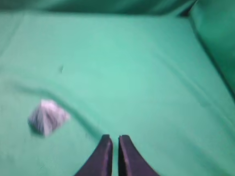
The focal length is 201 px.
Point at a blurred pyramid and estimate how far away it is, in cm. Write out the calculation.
Position in the image: (47, 117)
Edge pixels: (36, 132), (58, 105)
Apparent size = sqrt((58 - 36)^2 + (132 - 105)^2) = 35 px
Real size: about 6.6 cm
Distance = focal length * real size / apparent size = 201 * 6.6 / 35 = 37.9 cm
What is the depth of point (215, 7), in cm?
50.9
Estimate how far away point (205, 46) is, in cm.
55.0
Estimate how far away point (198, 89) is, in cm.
45.3
